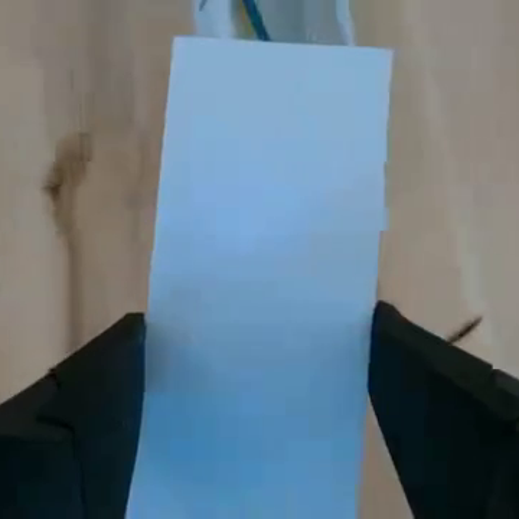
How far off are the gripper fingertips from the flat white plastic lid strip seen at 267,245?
26 mm

